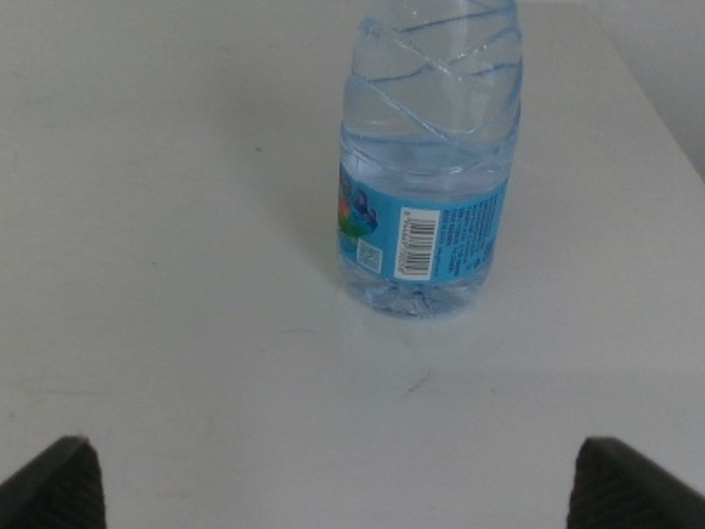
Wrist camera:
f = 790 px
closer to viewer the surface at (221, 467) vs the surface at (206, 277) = the surface at (221, 467)
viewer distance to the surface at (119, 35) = 20 inches
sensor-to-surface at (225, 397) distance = 11 inches
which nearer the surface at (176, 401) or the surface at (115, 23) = the surface at (176, 401)
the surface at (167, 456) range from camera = 10 inches
